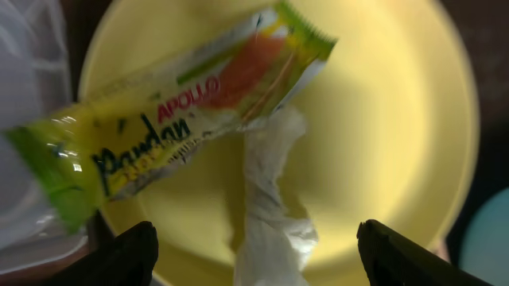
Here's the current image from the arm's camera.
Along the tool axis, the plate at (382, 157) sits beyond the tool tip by 5.1 cm.
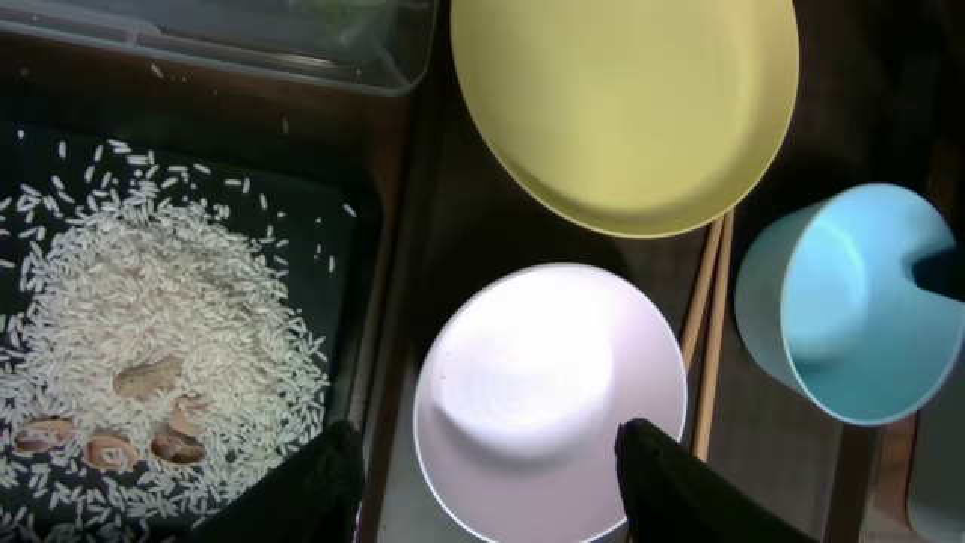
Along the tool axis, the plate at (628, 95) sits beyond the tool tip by 19.5 cm.
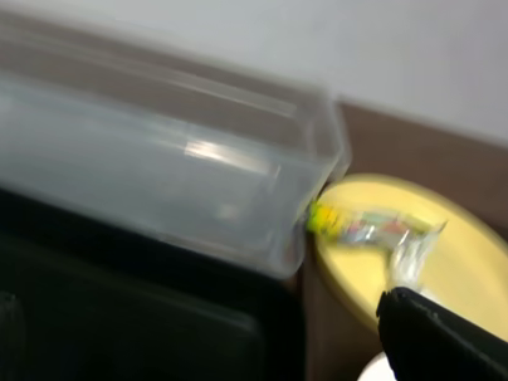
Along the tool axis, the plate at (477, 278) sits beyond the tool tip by 19.7 cm.
